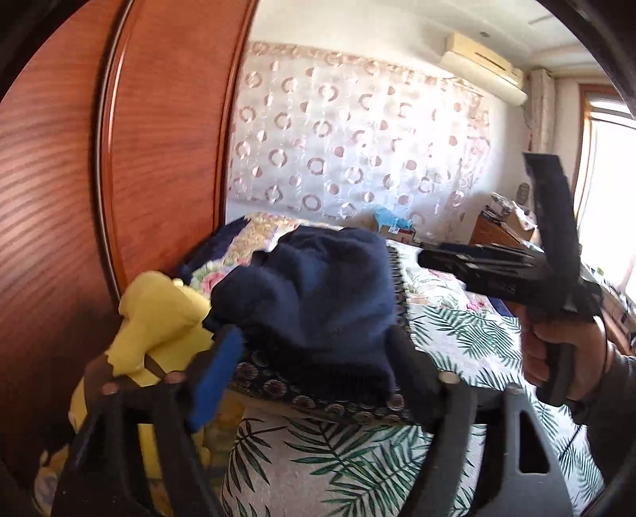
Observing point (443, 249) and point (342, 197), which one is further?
point (342, 197)

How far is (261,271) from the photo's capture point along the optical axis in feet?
0.608

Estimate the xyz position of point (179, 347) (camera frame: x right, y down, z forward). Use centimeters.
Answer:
(-21.3, 12.6, 33.7)

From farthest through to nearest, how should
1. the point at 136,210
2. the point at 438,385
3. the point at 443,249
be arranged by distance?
the point at 136,210 → the point at 443,249 → the point at 438,385

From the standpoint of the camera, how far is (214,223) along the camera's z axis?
1.121m

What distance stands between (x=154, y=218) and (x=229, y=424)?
2.250ft

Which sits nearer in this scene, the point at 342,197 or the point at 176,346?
the point at 176,346

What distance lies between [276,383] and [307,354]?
3.3cm

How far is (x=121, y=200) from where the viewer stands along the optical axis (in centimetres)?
47.6

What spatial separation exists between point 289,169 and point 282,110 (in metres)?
0.502

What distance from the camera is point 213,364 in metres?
0.081

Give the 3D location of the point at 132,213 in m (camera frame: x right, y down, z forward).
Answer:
(-0.494, -0.152, 0.532)

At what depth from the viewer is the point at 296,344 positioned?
154 mm

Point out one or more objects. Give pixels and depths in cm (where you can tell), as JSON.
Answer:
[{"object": "wooden wardrobe", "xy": [80, 179]}, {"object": "yellow plush", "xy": [159, 318], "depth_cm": 32.9}, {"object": "bed", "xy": [457, 338], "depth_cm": 32.9}]

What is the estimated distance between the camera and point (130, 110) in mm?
389

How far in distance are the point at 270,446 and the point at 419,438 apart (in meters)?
0.144

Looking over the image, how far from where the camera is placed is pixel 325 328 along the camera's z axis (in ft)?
0.571

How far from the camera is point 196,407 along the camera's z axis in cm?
6.2
